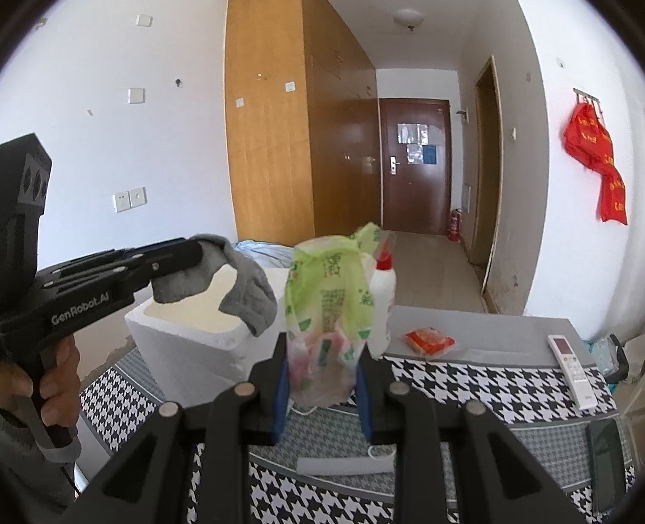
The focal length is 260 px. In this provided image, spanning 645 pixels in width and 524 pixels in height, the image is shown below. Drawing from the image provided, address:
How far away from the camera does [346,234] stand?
2130mm

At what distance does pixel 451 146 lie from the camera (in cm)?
304.9

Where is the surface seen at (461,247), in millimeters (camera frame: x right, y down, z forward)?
(1808, -203, 3023)

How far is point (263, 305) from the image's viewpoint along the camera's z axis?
209 mm

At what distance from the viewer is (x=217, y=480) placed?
4.0cm

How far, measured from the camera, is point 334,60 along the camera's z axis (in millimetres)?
1515

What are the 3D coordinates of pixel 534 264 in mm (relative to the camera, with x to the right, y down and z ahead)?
(1106, -5, 1011)

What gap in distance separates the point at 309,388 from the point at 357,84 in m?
2.756

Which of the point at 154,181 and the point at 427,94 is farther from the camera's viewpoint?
the point at 427,94

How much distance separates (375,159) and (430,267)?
62.70 inches

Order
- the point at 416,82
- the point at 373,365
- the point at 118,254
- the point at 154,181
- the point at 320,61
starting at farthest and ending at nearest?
the point at 416,82 > the point at 320,61 > the point at 154,181 > the point at 118,254 > the point at 373,365

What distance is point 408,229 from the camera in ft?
12.227

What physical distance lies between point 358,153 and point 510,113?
145.0cm

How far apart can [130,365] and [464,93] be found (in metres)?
3.776

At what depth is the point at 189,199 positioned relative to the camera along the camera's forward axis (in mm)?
1283

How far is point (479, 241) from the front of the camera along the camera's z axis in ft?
7.857

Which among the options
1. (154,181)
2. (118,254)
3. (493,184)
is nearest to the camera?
(118,254)

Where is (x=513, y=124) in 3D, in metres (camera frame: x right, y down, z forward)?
(1.247, -0.920, 1.157)

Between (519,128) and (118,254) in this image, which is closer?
(118,254)

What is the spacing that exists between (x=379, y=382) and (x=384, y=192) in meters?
3.841

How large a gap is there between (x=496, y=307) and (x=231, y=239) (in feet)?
6.401

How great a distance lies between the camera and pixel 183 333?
0.682 feet
